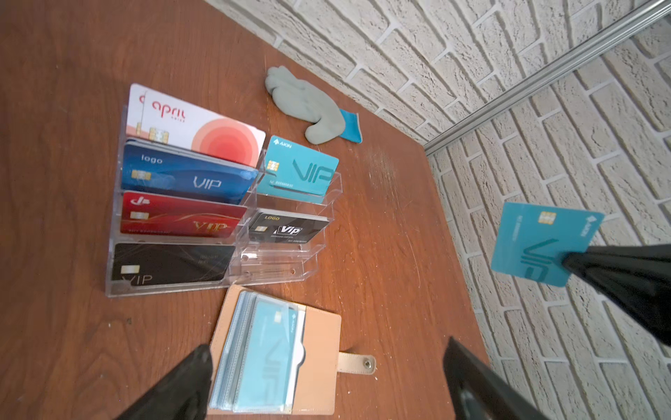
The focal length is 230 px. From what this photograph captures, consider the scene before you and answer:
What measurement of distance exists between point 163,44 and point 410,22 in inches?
17.19

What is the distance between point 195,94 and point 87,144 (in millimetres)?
134

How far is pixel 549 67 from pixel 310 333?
2.736ft

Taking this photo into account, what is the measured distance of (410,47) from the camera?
0.513 meters

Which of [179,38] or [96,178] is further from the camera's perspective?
[179,38]

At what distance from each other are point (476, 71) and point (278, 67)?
50.5 cm

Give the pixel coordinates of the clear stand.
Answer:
(280, 265)

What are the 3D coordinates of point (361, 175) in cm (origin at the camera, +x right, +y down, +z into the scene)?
(6.8, -8.6, 50.4)

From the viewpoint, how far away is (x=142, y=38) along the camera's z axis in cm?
28.7

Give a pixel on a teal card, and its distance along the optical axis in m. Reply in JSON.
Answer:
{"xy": [266, 345], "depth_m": 0.248}

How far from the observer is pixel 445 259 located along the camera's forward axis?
2.087 feet

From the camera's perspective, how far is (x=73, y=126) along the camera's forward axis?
0.216m

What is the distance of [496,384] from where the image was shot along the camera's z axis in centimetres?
6.8

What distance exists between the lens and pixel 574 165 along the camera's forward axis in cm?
56.9

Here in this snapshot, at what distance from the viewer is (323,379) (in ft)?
0.940

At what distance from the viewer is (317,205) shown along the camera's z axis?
294 millimetres

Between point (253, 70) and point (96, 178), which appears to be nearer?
point (96, 178)

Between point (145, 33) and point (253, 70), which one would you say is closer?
point (145, 33)

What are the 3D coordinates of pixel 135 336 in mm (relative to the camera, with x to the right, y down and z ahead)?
(-162, 92, 196)
